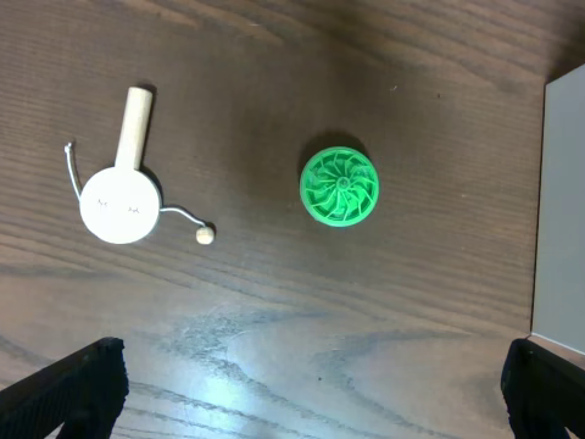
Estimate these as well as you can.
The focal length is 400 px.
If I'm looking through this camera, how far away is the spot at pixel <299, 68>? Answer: Approx. 11.1 inches.
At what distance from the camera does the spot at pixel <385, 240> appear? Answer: Approx. 11.0 inches.
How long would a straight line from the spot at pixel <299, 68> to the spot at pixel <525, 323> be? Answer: Approx. 9.8 inches.
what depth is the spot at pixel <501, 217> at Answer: Approx. 11.2 inches.
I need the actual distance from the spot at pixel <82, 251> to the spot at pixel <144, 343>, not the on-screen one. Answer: Approx. 2.9 inches.
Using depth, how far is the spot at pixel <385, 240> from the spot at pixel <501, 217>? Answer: Approx. 3.5 inches.
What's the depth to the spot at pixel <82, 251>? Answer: Approx. 10.7 inches.
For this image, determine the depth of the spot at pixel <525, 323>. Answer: Approx. 11.1 inches.
